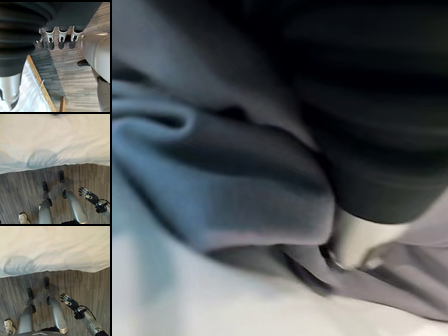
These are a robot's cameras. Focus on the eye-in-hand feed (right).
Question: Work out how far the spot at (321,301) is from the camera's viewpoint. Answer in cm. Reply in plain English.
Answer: Around 12.3 centimetres.

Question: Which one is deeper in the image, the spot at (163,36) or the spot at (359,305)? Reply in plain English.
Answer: the spot at (359,305)

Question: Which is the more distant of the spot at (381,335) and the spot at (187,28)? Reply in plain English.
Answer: The spot at (381,335) is further away.

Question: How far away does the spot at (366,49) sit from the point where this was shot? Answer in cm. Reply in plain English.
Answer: Roughly 5.6 centimetres.

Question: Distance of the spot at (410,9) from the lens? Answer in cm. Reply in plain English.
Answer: 4.9 centimetres, roughly.

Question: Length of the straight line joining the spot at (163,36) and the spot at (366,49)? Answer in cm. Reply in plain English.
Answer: About 5.5 centimetres, straight-line.

